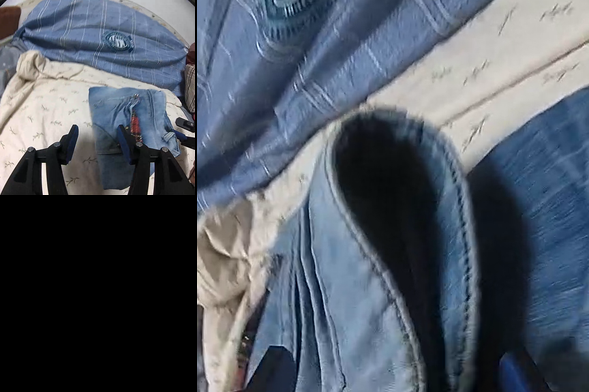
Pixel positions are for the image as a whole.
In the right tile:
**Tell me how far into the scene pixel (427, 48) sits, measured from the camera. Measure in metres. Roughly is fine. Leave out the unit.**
0.36

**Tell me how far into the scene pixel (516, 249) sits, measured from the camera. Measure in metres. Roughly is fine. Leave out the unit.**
0.16

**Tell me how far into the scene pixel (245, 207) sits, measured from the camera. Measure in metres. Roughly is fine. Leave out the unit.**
0.56

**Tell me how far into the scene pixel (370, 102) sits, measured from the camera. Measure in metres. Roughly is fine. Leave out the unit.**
0.42

